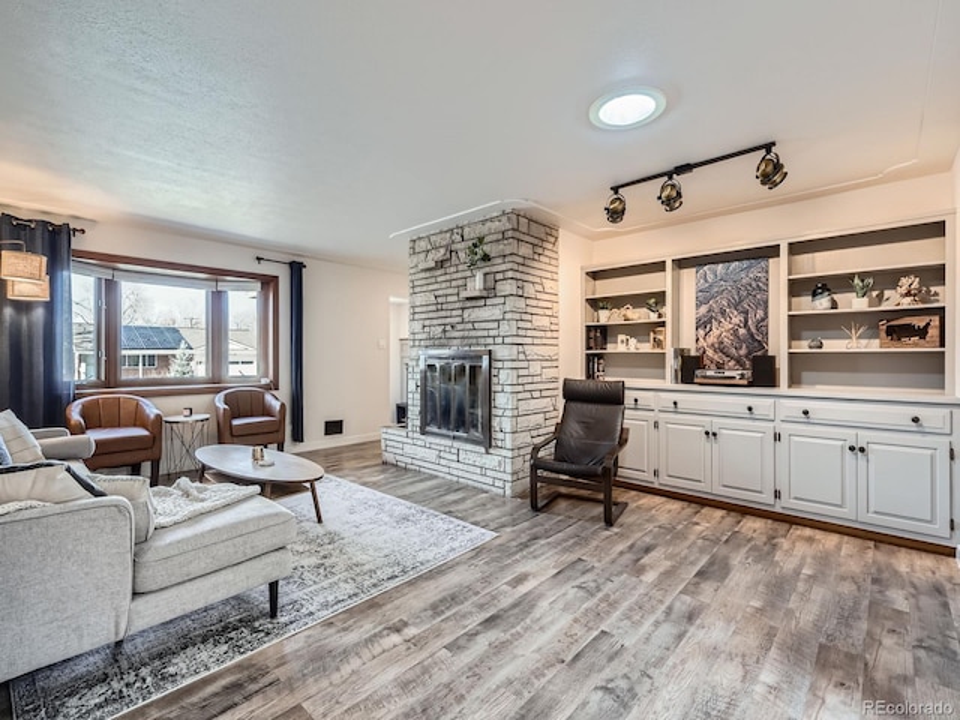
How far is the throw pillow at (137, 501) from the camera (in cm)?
175.1
